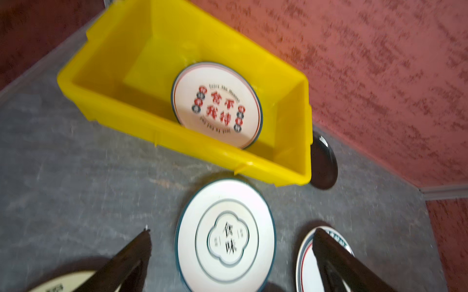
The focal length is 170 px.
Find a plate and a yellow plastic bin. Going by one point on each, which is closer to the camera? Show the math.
Plate: at (225, 244), depth ~ 27.9 cm
Yellow plastic bin: at (148, 38), depth ~ 34.4 cm
Comparison: 27.9 < 34.4
Answer: plate
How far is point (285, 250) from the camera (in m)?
0.33
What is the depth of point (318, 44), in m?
0.35
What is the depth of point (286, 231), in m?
0.34
